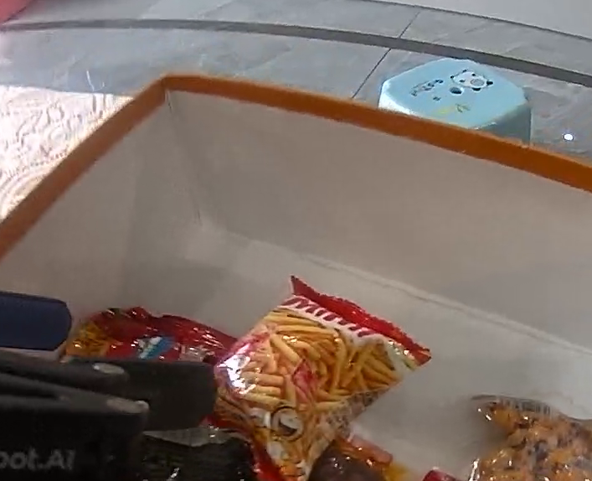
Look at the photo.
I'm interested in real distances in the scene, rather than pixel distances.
range point (290, 218) to point (96, 2)	1.83 m.
depth margin point (305, 20) over point (155, 224)	1.19 m.
line length point (205, 479) to point (305, 20)	1.45 m.
depth to point (290, 218)	0.35 m.
